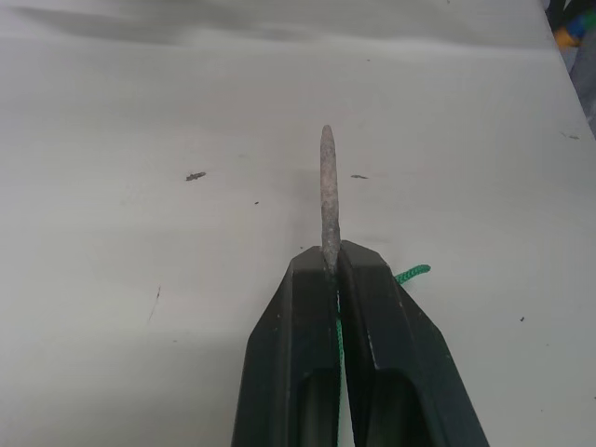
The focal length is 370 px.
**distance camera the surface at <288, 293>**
7.3 cm

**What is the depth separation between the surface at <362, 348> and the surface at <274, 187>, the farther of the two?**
6.6 cm

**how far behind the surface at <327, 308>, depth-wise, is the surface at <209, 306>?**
4.0 cm

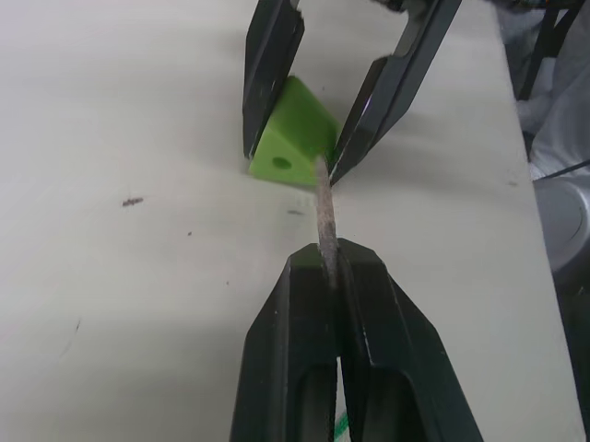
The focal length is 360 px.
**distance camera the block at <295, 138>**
12.8 cm

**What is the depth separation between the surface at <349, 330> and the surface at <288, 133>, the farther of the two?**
6.0 cm

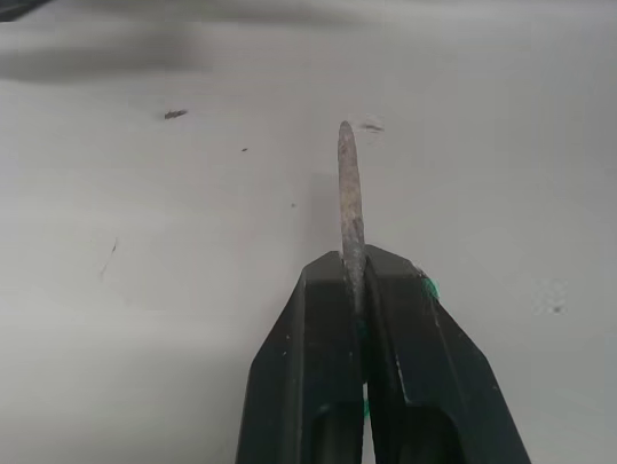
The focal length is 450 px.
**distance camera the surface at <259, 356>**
6.8 cm

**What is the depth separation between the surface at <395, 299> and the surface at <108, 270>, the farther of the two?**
5.2 cm

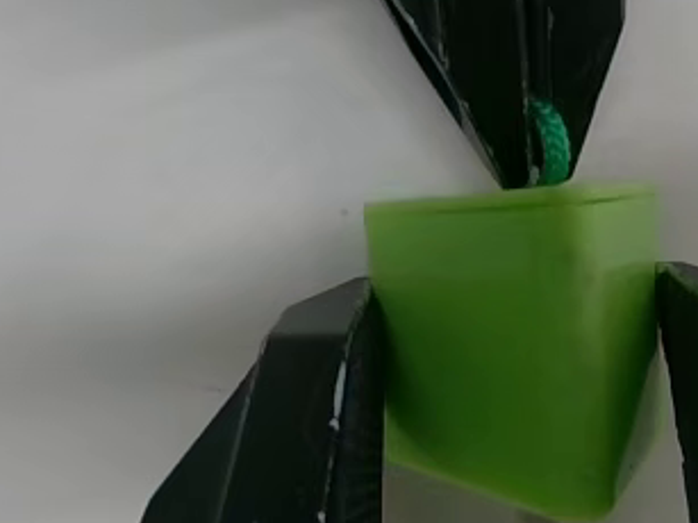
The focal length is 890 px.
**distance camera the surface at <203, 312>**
10.5 cm

